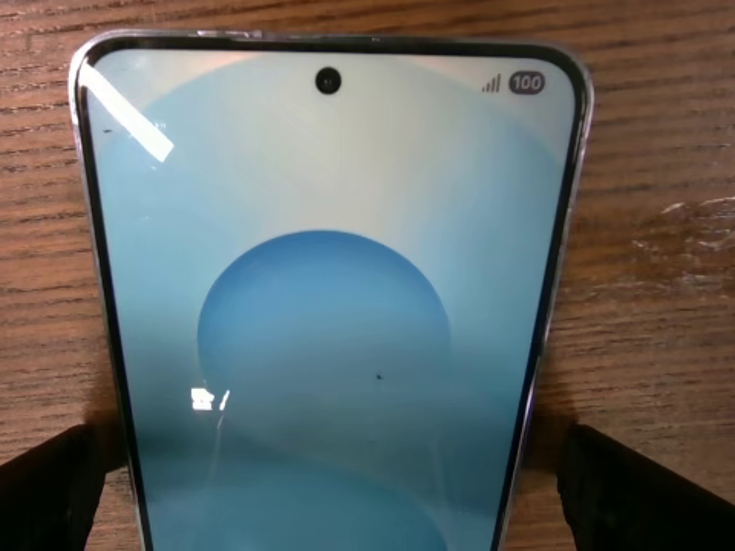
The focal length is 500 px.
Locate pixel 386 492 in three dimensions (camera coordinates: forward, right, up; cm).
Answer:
(9.7, 0.4, -4.3)

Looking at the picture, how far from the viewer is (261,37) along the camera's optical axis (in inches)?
2.77

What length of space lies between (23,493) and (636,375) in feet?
0.34

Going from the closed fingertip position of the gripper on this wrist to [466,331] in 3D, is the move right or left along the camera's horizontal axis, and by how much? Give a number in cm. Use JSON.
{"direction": "right", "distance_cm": 2.4}

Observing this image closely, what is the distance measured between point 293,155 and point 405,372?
42 mm

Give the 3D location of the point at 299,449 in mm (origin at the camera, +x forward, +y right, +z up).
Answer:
(92, -13, -33)

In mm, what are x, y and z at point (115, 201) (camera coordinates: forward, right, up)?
(75, -39, 12)

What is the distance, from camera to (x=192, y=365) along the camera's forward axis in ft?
0.28

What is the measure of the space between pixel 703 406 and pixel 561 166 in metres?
0.06

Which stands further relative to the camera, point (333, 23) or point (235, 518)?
point (235, 518)

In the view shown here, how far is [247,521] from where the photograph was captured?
9.8 centimetres

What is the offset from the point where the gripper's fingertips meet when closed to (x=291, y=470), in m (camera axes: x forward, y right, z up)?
(-0.001, -0.008, -0.003)

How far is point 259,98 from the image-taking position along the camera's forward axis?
71 millimetres

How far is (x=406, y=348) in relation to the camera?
0.09m

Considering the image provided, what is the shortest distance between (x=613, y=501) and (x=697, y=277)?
0.133 feet

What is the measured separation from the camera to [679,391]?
0.10 m

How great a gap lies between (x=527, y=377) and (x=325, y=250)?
0.143 ft

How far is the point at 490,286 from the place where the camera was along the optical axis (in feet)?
0.27

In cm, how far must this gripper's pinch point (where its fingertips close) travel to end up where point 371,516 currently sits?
1.7

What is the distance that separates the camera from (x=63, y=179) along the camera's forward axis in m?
0.08

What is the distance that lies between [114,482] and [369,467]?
0.05 m

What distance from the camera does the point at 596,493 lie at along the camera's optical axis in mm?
86

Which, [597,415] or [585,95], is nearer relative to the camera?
[585,95]

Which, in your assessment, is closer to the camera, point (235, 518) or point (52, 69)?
point (52, 69)
